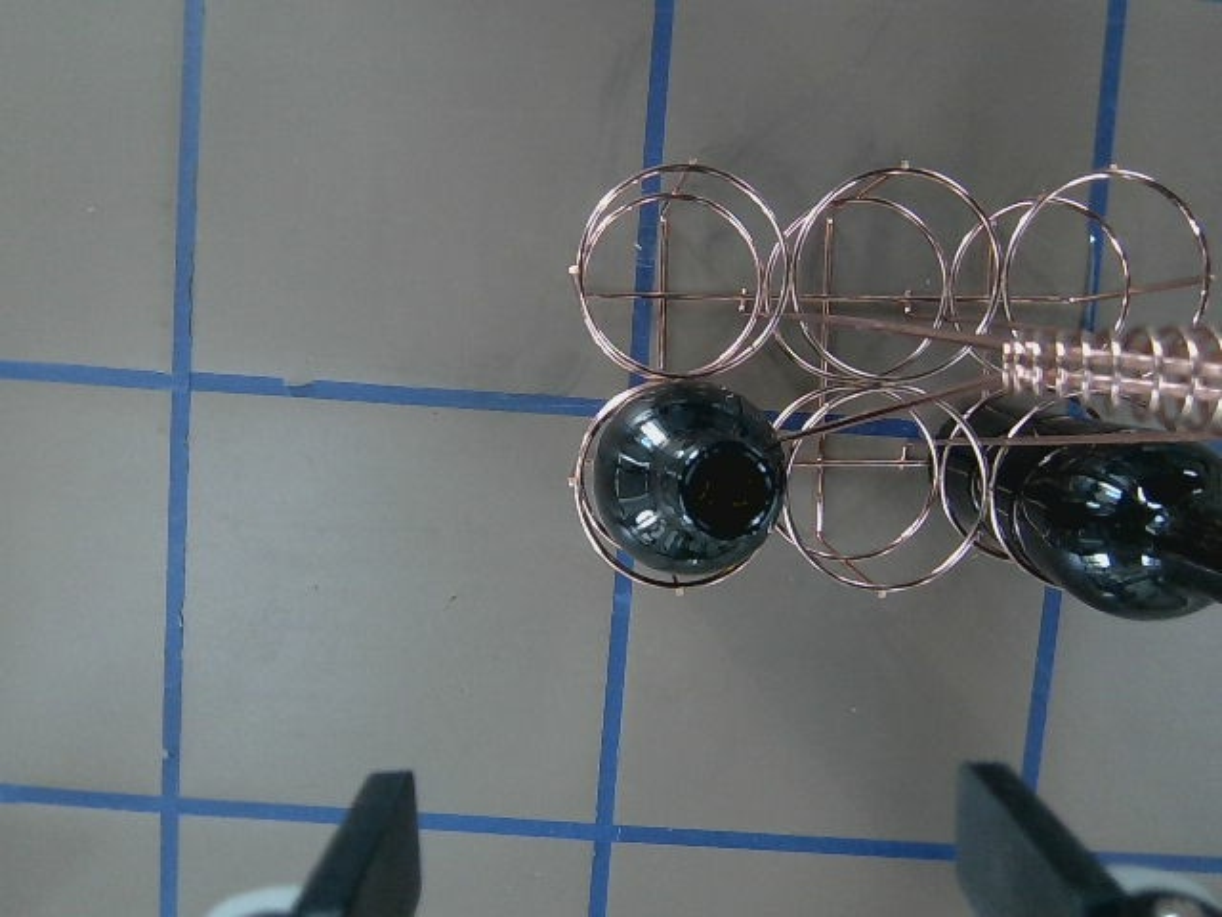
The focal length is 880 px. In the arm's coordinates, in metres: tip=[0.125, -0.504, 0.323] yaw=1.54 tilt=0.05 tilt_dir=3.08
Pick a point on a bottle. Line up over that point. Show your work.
Bottle: at (690, 459)
Going straight down, the gripper lands at: (645, 578)
Offset right in the picture ≈ 0.008 m
Offset up in the picture ≈ 0.055 m
Picture right, in the arm's axes = (cos(yaw), sin(yaw)) = (cos(1.54), sin(1.54)) = (0.031, 1.000)
Picture up, in the arm's axes = (-sin(yaw), cos(yaw)) = (-1.000, 0.031)
Move = offset right · picture right + offset up · picture up = 0.008 · (0.031, 1.000) + 0.055 · (-1.000, 0.031) = (-0.055, 0.010) m
Target = tip + move = (0.125, -0.504) + (-0.055, 0.010) = (0.070, -0.494) m
Distance to move = √((-0.055)² + 0.010²) = 0.056 m
Lined up already (within 0.02 m)? 0.056 ≥ 0.02, so no
